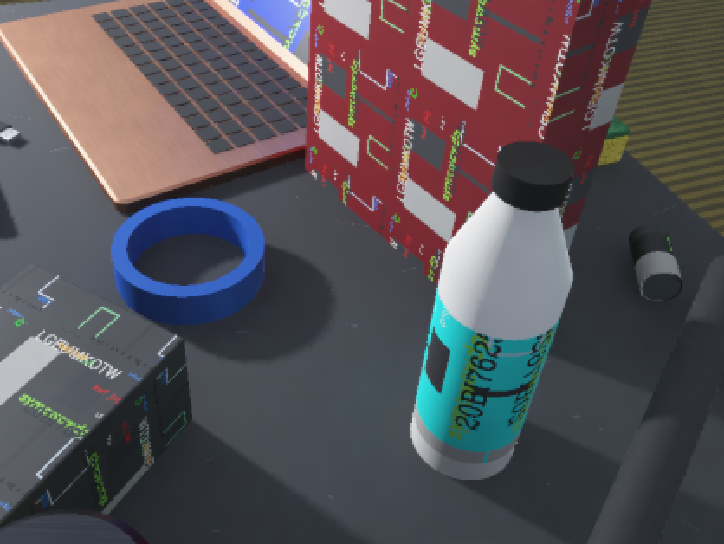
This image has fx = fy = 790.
### Does the box at (477, 9) lie farther from the camera than the spot at pixel (378, 9)?
A. No
B. Yes
A

### Which is nearer to the camera, would you say: the spot at pixel (544, 271) or the spot at pixel (319, 52)?
A. the spot at pixel (544, 271)
B. the spot at pixel (319, 52)
A

### Is the spot at pixel (442, 165) nearer to the point the photo was taken from than the spot at pixel (543, 298)?
A. No
B. Yes
A

### As seen in the photo, which lies farther from the camera: the spot at pixel (690, 32) or the spot at pixel (63, 440)?
A. the spot at pixel (63, 440)
B. the spot at pixel (690, 32)
B

### What's the distance between the box at (477, 9) and the spot at pixel (543, 298)?
A. 15.9 cm
B. 4.6 cm
C. 8.6 cm
A

